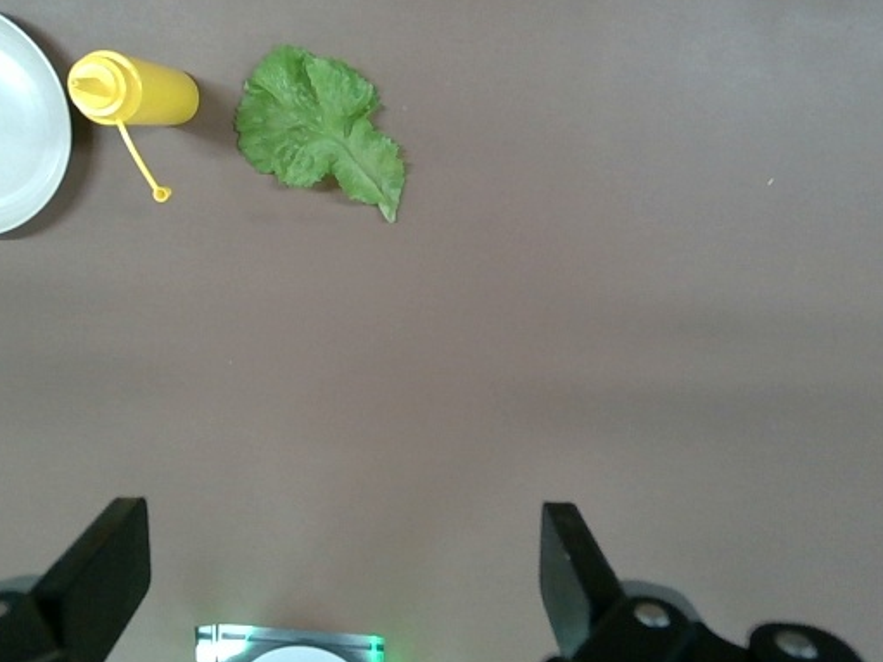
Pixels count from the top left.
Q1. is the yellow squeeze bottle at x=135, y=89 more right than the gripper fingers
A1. No

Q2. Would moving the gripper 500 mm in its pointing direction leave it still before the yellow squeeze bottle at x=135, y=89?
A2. No

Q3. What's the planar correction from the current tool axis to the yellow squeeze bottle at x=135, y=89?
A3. Left by 158 mm, then up by 149 mm

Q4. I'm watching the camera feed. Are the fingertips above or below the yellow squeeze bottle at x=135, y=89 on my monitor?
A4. Below

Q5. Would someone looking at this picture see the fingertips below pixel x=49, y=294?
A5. Yes

